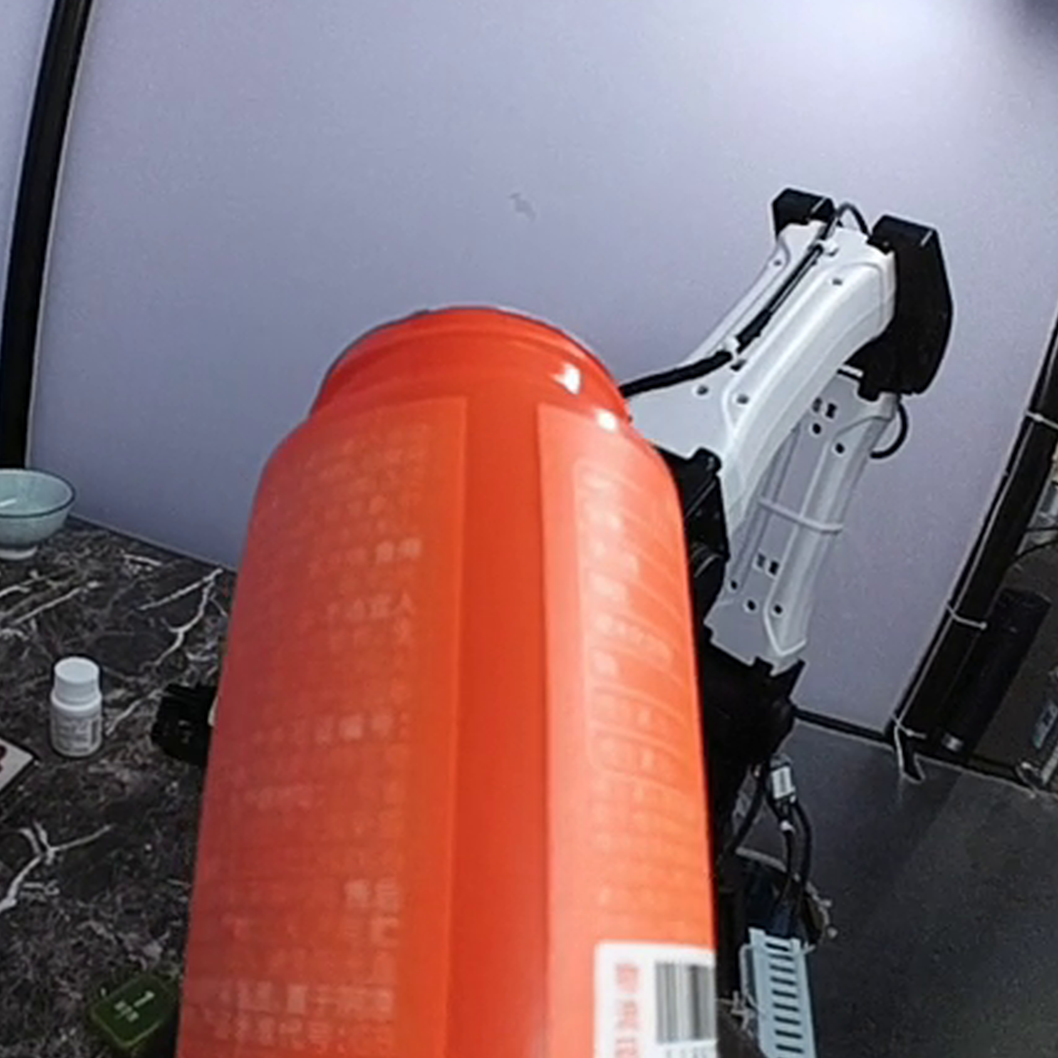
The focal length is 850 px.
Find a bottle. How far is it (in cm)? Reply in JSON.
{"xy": [447, 756], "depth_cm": 6.3}
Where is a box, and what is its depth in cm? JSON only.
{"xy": [135, 1009], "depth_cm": 33.6}
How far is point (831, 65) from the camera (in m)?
0.584
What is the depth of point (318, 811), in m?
0.063
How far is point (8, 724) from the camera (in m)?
0.523
